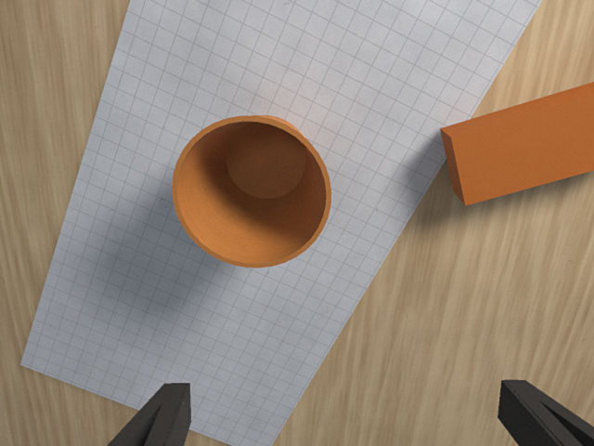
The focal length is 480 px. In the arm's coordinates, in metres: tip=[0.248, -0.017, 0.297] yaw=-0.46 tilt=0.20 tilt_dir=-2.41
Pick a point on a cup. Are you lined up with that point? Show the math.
Cup: pixel (251, 190)
Where the gripper would land: (327, 144)
Gap right in the image ≈ -0.055 m
Gap up in the image ≈ -0.035 m
Image right, in the arm's axes = (cos(yaw), sin(yaw)) = (cos(-0.46), sin(-0.46)) = (0.896, -0.444)
Image up, in the arm's axes = (-sin(yaw), cos(yaw)) = (0.444, 0.896)
Move = gap right * image right + gap up * image up = -0.055 * (0.896, -0.444) + (-0.035) * (0.444, 0.896) = (-0.065, -0.007) m
Target = tip + move = (0.248, -0.017) + (-0.065, -0.007) = (0.183, -0.024) m
Distance to move = sqrt((-0.065)^2 + (-0.007)^2) = 0.065 m
Lined up (within 0.02 m)? 0.065 >= 0.02, so no
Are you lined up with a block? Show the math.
Block: pixel (522, 145)
Where the gripper would land: (327, 144)
Gap right in the image ≈ 0.125 m
Gap up in the image ≈ 0.009 m
Image right, in the arm's axes = (cos(yaw), sin(yaw)) = (cos(-0.46), sin(-0.46)) = (0.896, -0.444)
Image up, in the arm's axes = (-sin(yaw), cos(yaw)) = (0.444, 0.896)
Move = gap right * image right + gap up * image up = 0.125 * (0.896, -0.444) + 0.009 * (0.444, 0.896) = (0.116, -0.047) m
Target = tip + move = (0.248, -0.017) + (0.116, -0.047) = (0.364, -0.064) m
Distance to move = sqrt(0.116^2 + (-0.047)^2) = 0.125 m
Lined up (within 0.02 m)? 0.125 >= 0.02, so no
